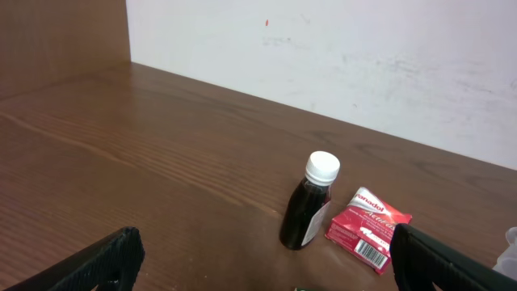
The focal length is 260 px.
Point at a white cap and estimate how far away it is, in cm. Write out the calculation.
Position in the image: (321, 169)
Opposite edges: (317, 184), (327, 153)
Span in the image = √((327 − 317)² + (184 − 153)²) = 33 px
Physical span ≈ 3.2 cm
Distance = focal length × physical span / span in the image = 260 × 3.2 / 33 = 25.2 cm
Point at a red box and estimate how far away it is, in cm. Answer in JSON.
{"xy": [361, 229], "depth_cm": 28.6}
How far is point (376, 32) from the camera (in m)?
0.499
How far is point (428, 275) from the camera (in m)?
0.075
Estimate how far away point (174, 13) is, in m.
0.599
